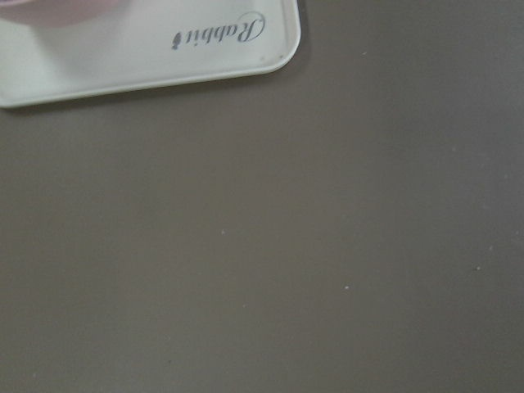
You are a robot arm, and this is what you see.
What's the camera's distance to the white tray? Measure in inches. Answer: 14.1 inches
